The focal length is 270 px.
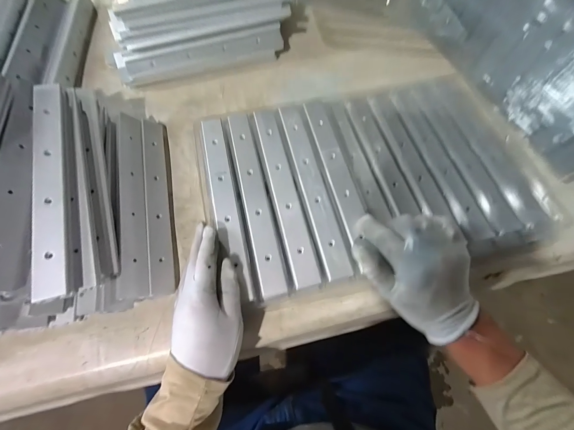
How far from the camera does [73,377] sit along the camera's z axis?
293mm

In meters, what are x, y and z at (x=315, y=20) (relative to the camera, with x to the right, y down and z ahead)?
(0.055, -0.370, 0.509)

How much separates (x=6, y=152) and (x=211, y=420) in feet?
1.117

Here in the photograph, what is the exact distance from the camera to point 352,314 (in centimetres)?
33.6

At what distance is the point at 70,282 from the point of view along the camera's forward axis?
0.833ft

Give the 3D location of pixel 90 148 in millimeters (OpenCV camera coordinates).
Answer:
(-238, -81, 323)

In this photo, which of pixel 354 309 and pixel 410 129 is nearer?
pixel 354 309

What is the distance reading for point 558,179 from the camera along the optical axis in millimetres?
391

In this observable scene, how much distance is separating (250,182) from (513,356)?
0.339 meters

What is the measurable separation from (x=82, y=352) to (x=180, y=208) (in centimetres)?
19.9

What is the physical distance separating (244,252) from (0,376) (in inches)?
11.39

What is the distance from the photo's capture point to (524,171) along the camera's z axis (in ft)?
1.202

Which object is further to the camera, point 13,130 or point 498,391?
point 13,130

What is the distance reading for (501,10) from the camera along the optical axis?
1.258ft

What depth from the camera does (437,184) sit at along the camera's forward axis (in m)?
0.368

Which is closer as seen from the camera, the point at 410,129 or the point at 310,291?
the point at 310,291

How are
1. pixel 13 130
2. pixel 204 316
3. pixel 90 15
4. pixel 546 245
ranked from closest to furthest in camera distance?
pixel 204 316 → pixel 13 130 → pixel 546 245 → pixel 90 15

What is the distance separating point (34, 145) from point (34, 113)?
0.142ft

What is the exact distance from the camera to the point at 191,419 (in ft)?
0.769

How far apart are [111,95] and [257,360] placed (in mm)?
886

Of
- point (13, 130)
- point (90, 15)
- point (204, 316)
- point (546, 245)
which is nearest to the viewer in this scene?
point (204, 316)

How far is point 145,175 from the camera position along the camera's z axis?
36.2 cm

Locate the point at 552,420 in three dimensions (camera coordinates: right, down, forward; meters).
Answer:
(0.236, 0.183, 0.237)
